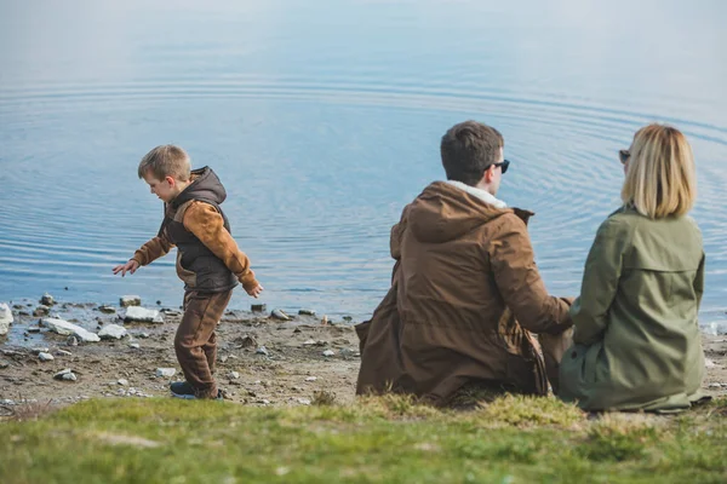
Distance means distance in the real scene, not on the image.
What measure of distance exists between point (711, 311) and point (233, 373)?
215 inches

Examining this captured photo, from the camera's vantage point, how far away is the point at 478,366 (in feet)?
22.9

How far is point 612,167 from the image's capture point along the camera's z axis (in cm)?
1723

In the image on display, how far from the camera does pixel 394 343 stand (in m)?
7.25

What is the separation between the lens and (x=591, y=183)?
1639 centimetres

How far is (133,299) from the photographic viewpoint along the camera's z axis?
11.7 m

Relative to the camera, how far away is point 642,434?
5.87m

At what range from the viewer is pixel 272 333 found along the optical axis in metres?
10.8

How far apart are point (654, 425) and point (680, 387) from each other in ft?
1.56

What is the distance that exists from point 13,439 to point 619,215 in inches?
137

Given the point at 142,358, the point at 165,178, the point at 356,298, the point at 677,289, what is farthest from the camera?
the point at 356,298

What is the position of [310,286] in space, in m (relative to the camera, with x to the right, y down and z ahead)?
(-0.58, 0.49, 12.56)

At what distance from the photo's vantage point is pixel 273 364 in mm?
9828

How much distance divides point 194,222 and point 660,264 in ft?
11.1

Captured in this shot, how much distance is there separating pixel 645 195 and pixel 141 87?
17601 millimetres

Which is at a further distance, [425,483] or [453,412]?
[453,412]

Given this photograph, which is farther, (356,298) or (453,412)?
(356,298)

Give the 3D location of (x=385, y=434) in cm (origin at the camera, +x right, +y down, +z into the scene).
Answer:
(11, 97, 573)

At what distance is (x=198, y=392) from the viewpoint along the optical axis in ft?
27.8

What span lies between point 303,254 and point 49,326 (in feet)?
12.6

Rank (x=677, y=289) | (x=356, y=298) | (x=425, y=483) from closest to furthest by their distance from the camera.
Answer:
(x=425, y=483) < (x=677, y=289) < (x=356, y=298)

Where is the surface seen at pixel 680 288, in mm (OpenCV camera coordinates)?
(1826, 269, 6570)
